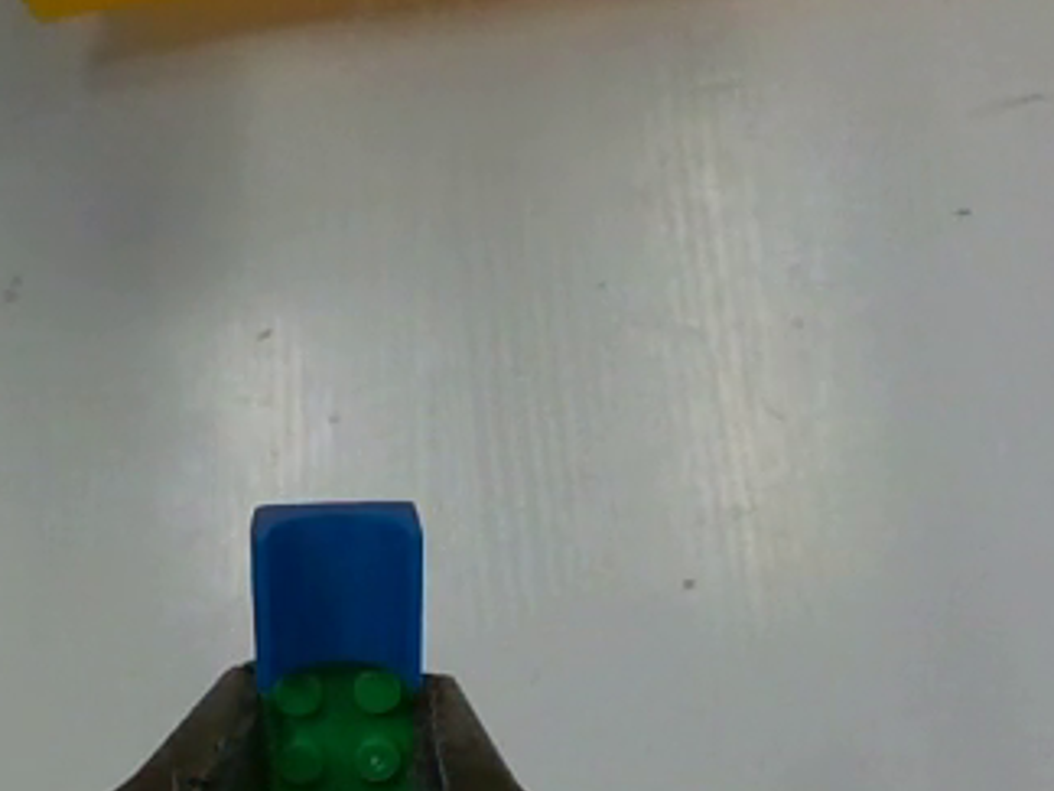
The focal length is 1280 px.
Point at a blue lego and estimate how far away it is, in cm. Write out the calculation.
Pixel: (343, 564)
Opposite edges: (255, 597), (421, 597)
Span in the image = 421 - 255 = 166 px
Actual span ≈ 1.6 cm
Distance from the camera = focal length · actual span / span in the image = 1280 · 1.6 / 166 = 12.3 cm
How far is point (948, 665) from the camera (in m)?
0.332
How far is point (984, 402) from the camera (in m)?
0.339
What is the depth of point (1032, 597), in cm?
33.0
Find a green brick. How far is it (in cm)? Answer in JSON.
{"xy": [343, 730], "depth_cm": 12.6}
